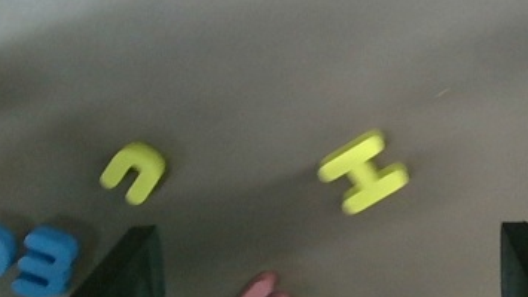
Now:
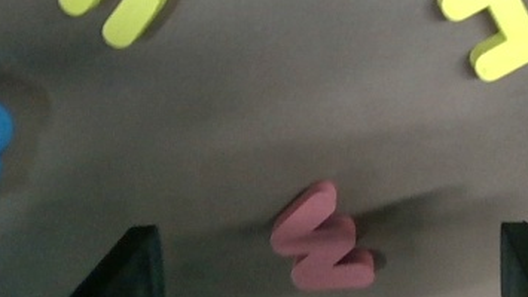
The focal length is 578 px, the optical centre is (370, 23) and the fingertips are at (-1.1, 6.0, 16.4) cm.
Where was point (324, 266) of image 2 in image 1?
out of view
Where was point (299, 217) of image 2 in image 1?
[251, 294]
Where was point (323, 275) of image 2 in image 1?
out of view
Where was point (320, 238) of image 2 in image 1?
out of view
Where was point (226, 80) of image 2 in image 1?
[200, 219]
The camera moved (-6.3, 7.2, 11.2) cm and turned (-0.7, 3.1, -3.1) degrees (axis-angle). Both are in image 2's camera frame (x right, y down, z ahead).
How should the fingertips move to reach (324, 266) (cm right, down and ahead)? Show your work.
Match in image 1: out of view, so can't triangulate
Depth: about 17.7 cm
Right of the camera = (x - centre x) * depth / focal length = (324 - 370) * 17.7 / 578 = -1.4 cm
Down from the camera = (y - centre y) * depth / focal length = (266 - 23) * 17.7 / 578 = 7.4 cm
Offset = (right, down, depth) - fingertips = (-1.4, 7.4, 17.7) - (-1.1, 6.0, 16.4) = (-0.3, 1.4, 1.3) cm
Would closing now pinch that exact spot? maybe
